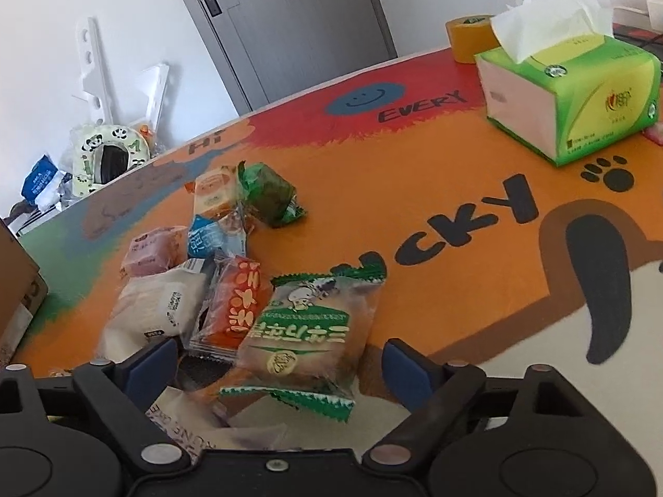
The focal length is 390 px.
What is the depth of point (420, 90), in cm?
37.2
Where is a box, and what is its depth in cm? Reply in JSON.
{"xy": [586, 92], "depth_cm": 16.5}
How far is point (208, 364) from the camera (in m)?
0.198
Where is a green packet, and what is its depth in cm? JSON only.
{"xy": [270, 195], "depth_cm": 25.6}
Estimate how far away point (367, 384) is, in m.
0.154
